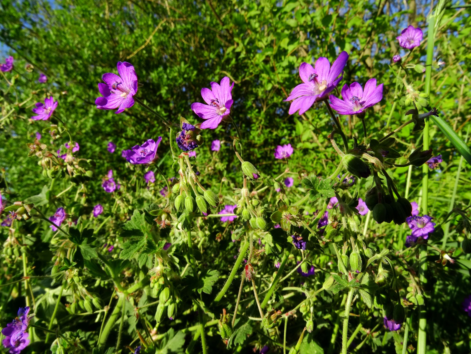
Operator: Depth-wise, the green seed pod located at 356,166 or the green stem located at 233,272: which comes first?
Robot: the green seed pod
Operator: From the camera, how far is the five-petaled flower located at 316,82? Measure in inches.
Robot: 4.0 inches
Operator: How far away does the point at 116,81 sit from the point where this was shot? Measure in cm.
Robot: 11.2 centimetres
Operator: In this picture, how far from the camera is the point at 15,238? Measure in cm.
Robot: 15.1 centimetres
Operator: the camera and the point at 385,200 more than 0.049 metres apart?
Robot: yes
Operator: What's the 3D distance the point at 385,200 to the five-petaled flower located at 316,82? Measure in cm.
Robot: 4.0 centimetres
